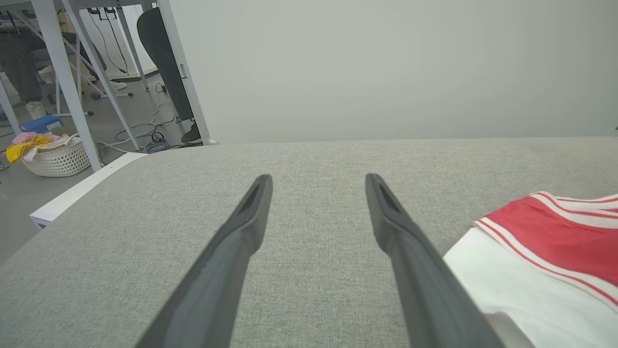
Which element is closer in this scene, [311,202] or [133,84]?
[311,202]

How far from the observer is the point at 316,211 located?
0.250m

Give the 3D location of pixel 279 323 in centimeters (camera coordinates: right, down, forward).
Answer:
(-2.1, 11.3, 16.6)

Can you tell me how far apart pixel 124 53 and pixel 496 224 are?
9.425 feet

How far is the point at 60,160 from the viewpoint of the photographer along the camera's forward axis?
979mm

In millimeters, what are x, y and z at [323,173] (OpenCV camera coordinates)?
(20, 9, 311)

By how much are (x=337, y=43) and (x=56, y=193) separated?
1.263m

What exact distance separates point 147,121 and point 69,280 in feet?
5.413

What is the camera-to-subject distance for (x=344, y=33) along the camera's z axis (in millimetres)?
507

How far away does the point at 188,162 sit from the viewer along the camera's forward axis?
37.2 cm

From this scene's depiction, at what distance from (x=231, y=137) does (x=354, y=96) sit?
0.366 meters

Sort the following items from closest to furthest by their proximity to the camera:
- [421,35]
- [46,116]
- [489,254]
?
1. [489,254]
2. [421,35]
3. [46,116]

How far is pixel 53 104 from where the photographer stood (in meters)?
1.838

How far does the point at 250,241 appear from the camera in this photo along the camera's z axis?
78mm

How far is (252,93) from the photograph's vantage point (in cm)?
60.3

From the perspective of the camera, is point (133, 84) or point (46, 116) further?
point (133, 84)

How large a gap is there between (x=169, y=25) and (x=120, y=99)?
1.997m

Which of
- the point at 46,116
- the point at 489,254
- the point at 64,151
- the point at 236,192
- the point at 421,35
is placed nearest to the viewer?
the point at 489,254

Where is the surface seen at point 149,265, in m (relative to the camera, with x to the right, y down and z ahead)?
(-0.147, 0.092, 0.213)

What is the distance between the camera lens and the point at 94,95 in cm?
201.2

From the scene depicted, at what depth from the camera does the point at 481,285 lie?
0.562 ft

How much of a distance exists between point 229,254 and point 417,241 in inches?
2.17

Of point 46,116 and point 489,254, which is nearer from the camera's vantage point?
point 489,254
